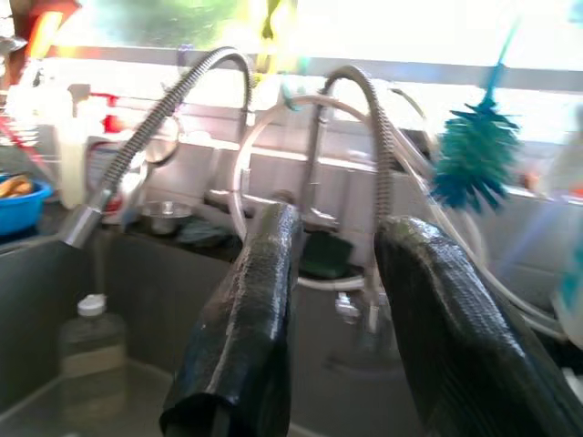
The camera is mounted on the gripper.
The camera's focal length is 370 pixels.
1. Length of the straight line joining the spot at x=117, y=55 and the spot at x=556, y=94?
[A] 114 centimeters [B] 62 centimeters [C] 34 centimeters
B
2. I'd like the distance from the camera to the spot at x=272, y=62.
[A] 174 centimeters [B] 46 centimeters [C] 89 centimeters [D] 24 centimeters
B
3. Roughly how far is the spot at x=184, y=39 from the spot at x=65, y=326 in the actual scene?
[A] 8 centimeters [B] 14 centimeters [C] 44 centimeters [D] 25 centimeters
C
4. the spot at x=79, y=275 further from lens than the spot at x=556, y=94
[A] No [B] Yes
B
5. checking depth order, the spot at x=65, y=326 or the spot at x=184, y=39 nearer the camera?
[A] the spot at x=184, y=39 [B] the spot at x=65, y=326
B
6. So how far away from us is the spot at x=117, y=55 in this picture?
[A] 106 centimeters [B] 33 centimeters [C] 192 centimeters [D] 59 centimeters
D
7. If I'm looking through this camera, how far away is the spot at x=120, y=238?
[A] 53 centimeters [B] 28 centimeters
A
